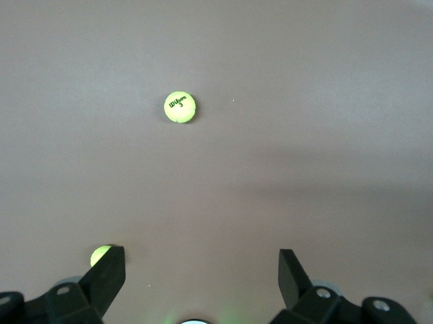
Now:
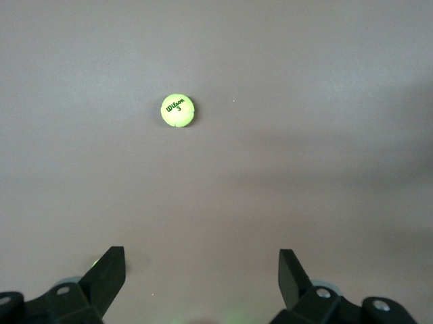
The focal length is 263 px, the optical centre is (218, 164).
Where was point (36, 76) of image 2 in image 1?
[49, 71]
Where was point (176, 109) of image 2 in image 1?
[178, 105]
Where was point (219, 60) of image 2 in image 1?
[220, 61]
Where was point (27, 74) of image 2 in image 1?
[41, 69]
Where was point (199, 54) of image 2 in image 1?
[202, 55]
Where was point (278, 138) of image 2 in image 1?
[274, 136]
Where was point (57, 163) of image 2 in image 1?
[64, 154]
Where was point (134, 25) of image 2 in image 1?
[143, 27]
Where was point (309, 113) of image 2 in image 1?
[304, 113]
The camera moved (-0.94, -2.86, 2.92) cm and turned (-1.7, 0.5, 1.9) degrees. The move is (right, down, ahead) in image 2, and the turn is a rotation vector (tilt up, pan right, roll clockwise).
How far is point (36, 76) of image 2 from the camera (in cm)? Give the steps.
Match in image 1: (49, 71)
Lens distortion: small
Corrected for the turn = (49, 71) rotated by (1.7, -0.5, -1.9) degrees = (41, 67)
Disparity in y = 67 - 76 = -9 px, too small to triangulate
Depth ≈ 56.1 cm
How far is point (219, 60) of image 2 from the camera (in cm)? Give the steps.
Match in image 1: (220, 61)
Lens distortion: small
Corrected for the turn = (220, 61) rotated by (1.7, -0.5, -1.9) degrees = (214, 52)
Disparity in y = 52 - 60 = -8 px, too small to triangulate
Depth ≈ 56.4 cm
